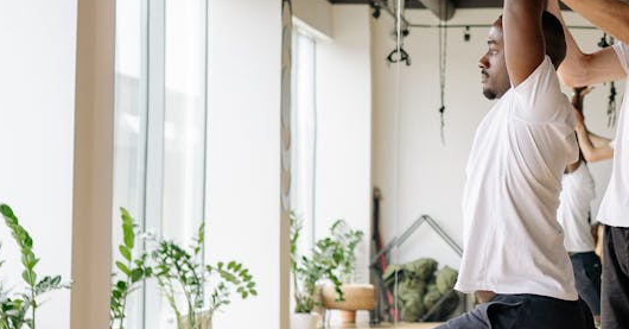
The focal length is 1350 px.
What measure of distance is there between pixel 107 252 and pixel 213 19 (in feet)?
13.0

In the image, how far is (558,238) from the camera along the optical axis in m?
2.84

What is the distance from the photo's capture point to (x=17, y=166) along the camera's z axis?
20.1 ft

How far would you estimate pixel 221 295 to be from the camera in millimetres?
9808

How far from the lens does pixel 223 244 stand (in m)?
10.0

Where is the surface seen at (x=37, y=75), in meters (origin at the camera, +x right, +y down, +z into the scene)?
(-1.25, -0.40, 6.14)

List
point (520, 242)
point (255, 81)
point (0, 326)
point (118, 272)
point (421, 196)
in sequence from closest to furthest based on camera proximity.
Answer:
point (520, 242)
point (0, 326)
point (118, 272)
point (255, 81)
point (421, 196)

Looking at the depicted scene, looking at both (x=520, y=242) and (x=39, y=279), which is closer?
(x=520, y=242)

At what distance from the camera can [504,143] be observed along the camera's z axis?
284cm

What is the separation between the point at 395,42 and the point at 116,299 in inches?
245

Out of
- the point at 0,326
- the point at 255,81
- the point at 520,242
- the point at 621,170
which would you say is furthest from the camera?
the point at 255,81

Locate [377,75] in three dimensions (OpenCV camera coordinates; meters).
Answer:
(0.59, -0.82, 12.37)

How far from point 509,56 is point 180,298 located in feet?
21.7

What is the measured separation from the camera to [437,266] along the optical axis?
1191cm

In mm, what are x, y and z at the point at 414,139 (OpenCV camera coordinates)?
(916, -228, 12260)

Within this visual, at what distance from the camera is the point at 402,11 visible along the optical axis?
11950 millimetres

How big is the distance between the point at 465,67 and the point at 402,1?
109 centimetres

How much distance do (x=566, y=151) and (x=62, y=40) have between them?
371 centimetres

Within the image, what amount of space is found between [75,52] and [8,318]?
4.03ft

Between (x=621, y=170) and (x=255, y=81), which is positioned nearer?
(x=621, y=170)

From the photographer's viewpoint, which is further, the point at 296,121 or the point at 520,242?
the point at 296,121

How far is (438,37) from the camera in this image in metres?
12.5

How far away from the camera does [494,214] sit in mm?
2811
